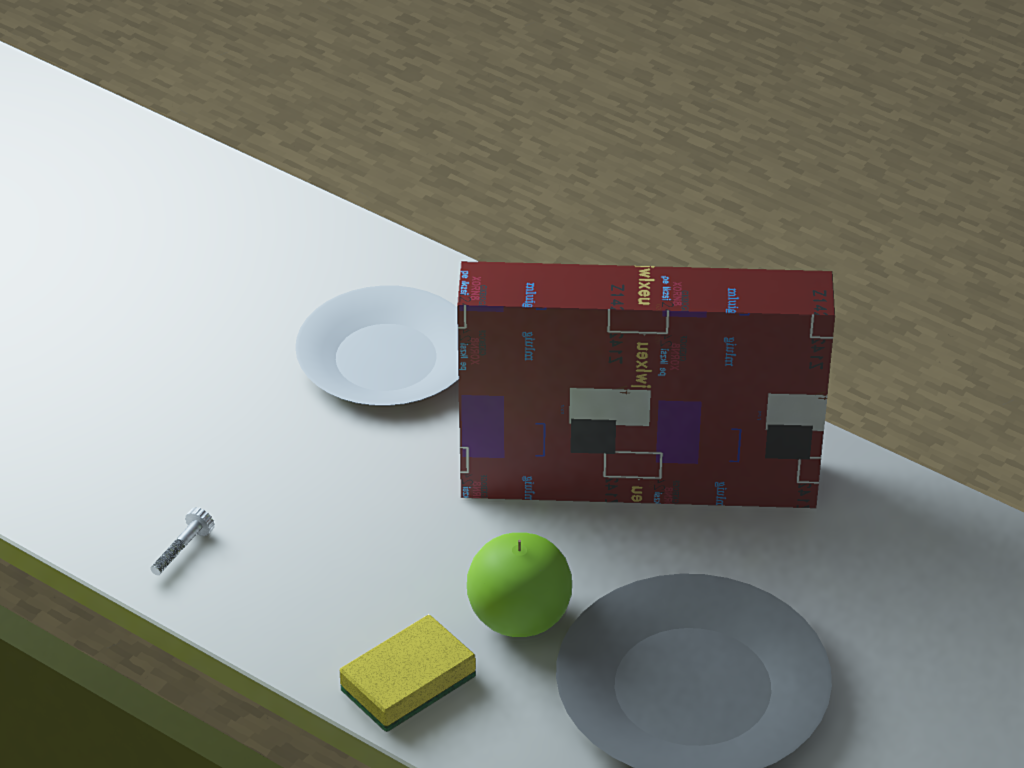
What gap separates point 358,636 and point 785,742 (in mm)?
344

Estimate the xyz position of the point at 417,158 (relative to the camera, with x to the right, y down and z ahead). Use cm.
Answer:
(-13.0, -31.1, 395.1)

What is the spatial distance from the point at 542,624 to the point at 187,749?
0.600 meters

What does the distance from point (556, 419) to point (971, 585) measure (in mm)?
353

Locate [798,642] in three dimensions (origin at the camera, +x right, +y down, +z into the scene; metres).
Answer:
(0.220, 0.198, 2.202)

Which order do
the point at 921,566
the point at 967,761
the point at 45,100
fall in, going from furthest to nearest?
the point at 45,100, the point at 921,566, the point at 967,761

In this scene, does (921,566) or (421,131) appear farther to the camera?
(421,131)

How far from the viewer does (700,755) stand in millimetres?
2125

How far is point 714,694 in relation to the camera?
2176mm

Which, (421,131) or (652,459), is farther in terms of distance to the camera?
(421,131)

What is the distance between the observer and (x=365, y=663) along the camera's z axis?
217.2cm

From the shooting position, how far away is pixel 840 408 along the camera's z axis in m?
3.575

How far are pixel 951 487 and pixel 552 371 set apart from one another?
35.8 cm

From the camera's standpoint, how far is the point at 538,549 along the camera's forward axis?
7.194ft

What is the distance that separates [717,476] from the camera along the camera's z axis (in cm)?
230.9

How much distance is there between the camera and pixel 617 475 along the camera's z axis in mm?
2313

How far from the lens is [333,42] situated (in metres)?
4.153
